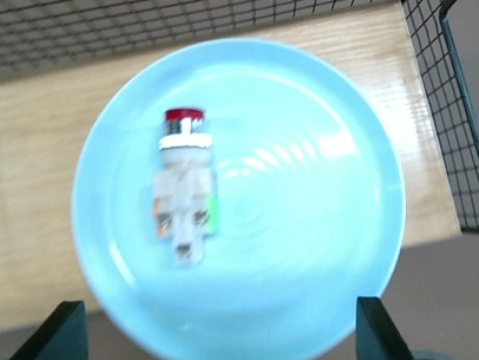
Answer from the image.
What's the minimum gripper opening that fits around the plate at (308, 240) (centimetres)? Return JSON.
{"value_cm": 18.9}
